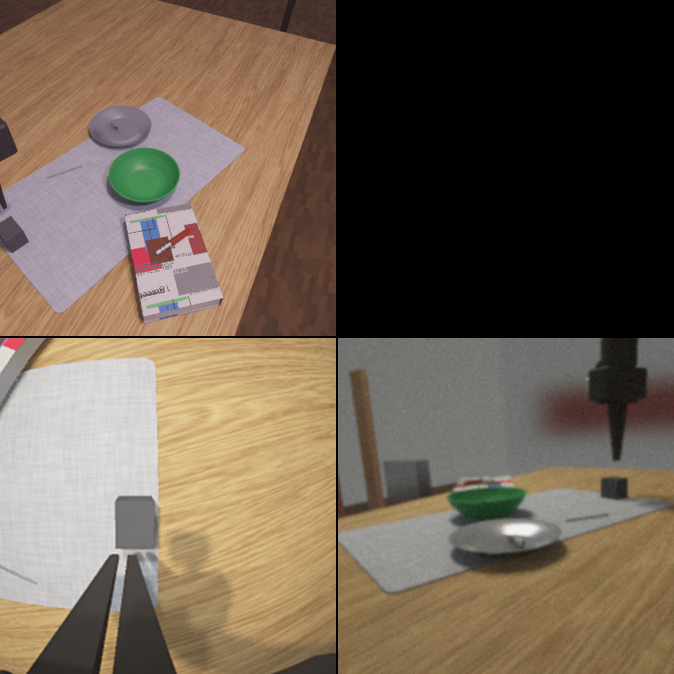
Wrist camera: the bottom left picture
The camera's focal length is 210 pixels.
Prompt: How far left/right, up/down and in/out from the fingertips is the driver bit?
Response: Left 5.7in, down 2.4in, forward 2.7in.

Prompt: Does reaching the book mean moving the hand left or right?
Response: Left.

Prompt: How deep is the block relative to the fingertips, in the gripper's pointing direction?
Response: 1.4in.

